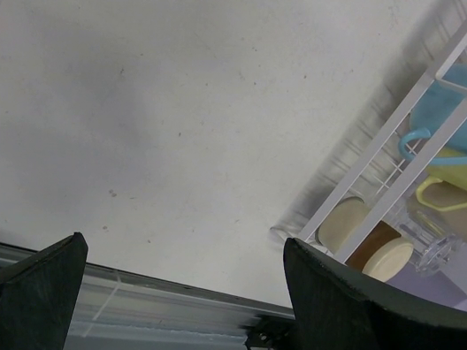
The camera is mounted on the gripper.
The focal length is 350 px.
Operator: The blue cup @ column 440, row 102: left or right of the hand?
Robot: Right.
Operator: Still short of the blue cup @ column 440, row 102 after the jaws advance 10 cm straight ahead? Yes or no?
Robot: Yes.
